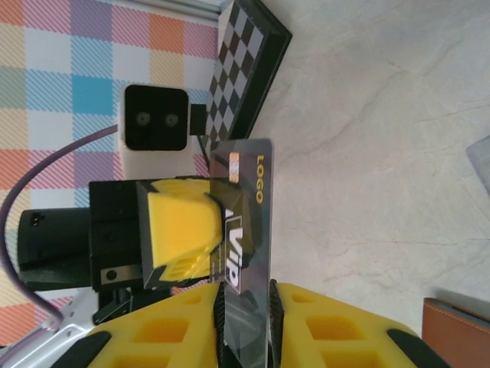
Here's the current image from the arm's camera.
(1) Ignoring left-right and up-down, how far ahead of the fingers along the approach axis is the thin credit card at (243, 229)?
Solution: 2.1 cm
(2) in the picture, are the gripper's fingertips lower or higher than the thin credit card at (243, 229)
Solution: lower
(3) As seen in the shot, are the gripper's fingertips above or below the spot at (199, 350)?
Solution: above
